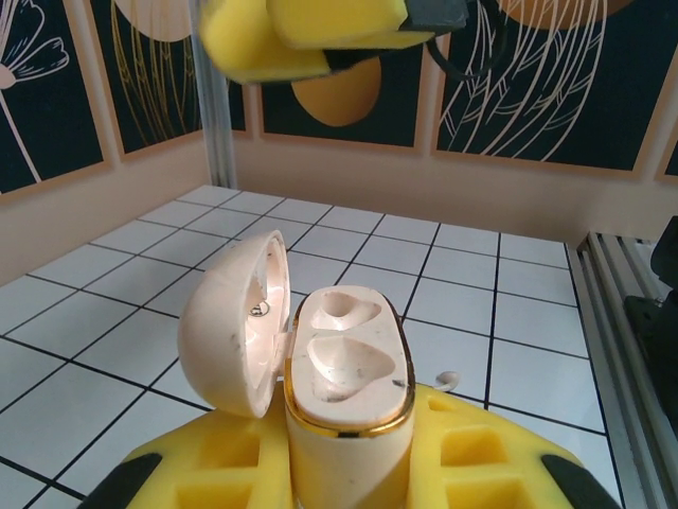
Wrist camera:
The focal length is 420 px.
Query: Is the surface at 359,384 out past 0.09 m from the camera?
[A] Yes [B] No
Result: B
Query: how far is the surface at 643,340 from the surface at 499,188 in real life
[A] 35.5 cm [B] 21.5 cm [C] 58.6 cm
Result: A
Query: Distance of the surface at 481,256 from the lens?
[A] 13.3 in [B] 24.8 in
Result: B
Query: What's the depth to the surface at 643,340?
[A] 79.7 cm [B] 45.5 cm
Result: B
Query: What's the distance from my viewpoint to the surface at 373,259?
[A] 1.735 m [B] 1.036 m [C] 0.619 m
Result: C
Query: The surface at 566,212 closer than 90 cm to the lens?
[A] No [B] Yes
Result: B
